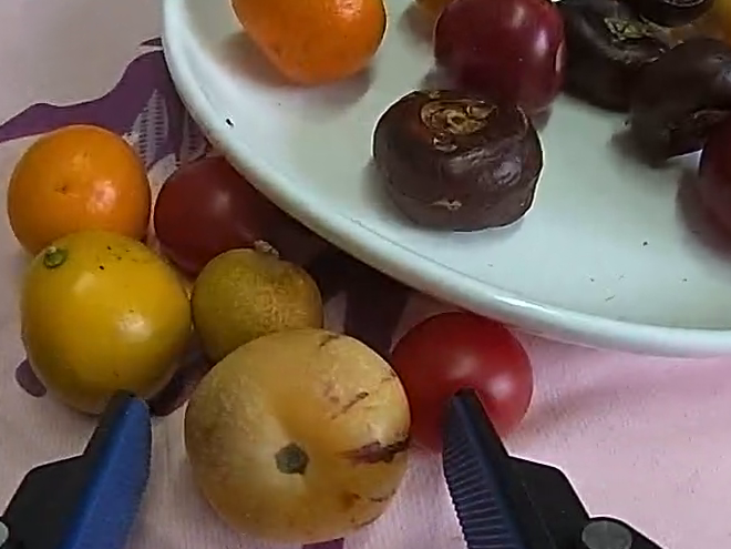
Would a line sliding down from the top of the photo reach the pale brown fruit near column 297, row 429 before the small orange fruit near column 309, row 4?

no

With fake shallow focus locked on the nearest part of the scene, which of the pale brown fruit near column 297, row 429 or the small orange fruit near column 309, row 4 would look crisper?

the pale brown fruit

